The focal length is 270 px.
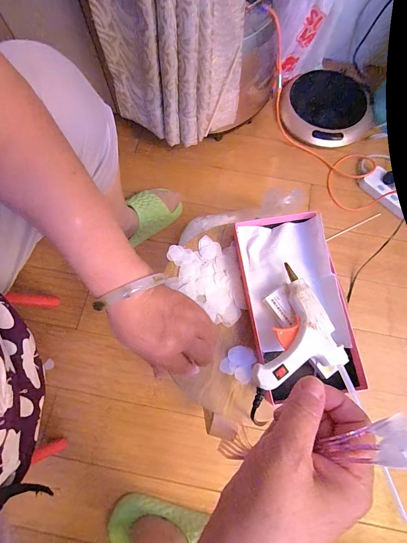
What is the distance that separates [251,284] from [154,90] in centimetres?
47.8

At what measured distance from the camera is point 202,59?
52.1cm

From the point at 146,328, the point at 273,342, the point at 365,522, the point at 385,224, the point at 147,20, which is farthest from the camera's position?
the point at 385,224

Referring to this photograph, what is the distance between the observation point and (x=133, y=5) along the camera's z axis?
0.45 metres

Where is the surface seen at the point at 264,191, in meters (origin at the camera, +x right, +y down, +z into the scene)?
(0.172, -0.225, 0.769)

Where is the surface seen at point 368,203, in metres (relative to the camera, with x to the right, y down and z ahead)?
(0.446, -0.185, 0.737)

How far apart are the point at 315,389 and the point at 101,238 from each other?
0.21 m

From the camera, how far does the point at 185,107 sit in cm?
57.7

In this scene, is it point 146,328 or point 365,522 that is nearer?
point 146,328

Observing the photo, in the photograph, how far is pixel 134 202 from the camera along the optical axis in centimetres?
64.0

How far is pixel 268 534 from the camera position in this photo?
0.14 m

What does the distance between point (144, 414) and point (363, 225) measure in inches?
28.23

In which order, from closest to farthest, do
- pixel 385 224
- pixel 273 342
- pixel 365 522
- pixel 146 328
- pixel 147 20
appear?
1. pixel 146 328
2. pixel 273 342
3. pixel 147 20
4. pixel 365 522
5. pixel 385 224

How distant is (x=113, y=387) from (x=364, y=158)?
2.933ft

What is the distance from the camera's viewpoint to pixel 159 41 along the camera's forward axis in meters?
0.47

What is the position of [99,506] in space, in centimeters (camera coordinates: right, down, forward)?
(-20.6, 46.7, 54.1)

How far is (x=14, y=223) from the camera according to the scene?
11.86 inches

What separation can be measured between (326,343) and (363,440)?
14.2 cm

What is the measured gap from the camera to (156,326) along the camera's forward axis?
26.9cm

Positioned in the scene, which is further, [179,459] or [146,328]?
[179,459]

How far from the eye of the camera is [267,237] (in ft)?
1.24

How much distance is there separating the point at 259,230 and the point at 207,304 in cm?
12.5

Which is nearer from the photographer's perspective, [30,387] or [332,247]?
[30,387]
